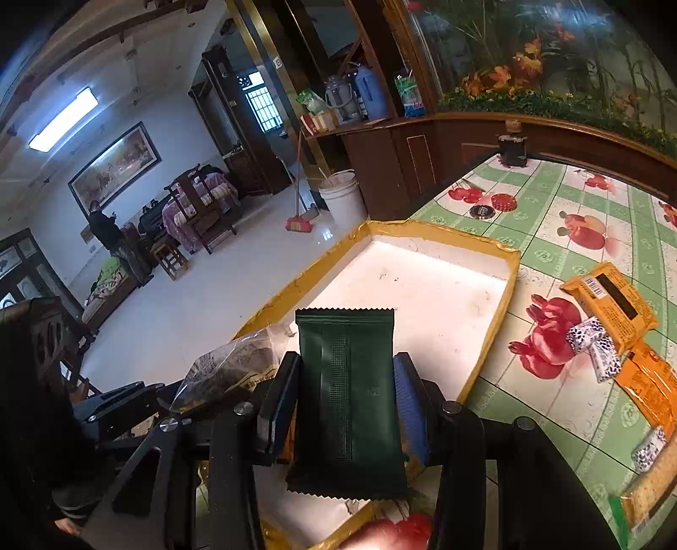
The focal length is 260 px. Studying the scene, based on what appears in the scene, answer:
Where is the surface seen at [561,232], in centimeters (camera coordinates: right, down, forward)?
(26.7, -7.3, 23.4)

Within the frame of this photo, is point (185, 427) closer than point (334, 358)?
Yes

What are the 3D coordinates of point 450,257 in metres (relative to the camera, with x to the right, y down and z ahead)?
(0.108, -0.035, 0.251)

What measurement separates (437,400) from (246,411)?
0.213 feet

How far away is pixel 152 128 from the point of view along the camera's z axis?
9.881ft

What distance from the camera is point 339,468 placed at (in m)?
0.09

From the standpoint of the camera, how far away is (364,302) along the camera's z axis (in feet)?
0.86

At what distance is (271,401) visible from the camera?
0.264 ft

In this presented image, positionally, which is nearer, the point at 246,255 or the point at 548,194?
the point at 548,194

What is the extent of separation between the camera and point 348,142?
1.44m

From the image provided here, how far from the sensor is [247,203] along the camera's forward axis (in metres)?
3.78

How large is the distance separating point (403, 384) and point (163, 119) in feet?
17.91

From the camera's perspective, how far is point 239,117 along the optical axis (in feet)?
9.02

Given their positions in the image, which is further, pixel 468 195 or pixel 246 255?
pixel 246 255

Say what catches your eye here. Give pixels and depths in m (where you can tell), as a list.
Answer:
- tray (423, 292): 0.246 m
- green fruit-print tablecloth (567, 237)
- orange box (609, 301)
- clear bag (237, 368)
- cracker pack (648, 491)
- dark green packet (347, 394): 0.112 m

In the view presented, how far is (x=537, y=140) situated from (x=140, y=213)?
5.37 meters

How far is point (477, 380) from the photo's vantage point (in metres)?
0.17

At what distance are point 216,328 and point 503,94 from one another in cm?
217.0
